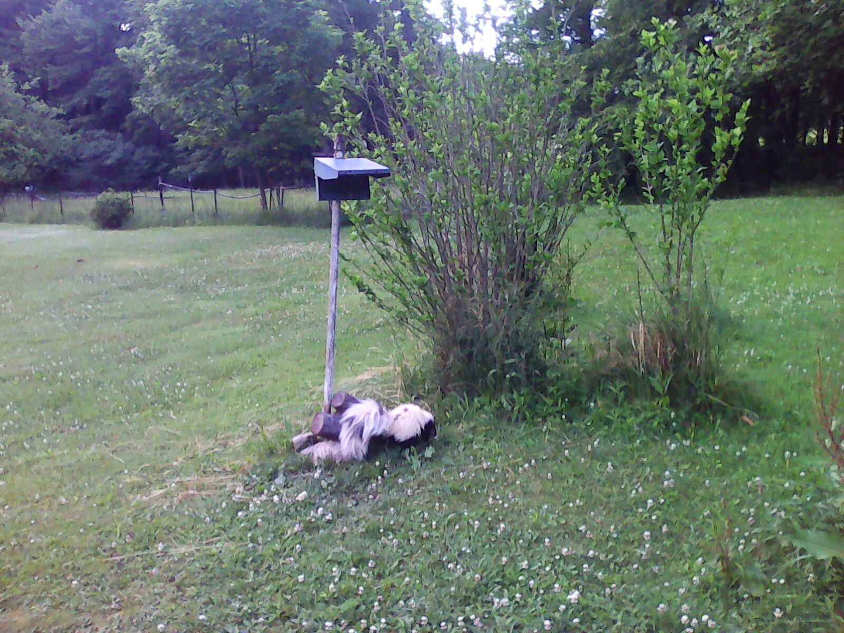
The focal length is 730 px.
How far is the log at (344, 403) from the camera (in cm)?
478.1
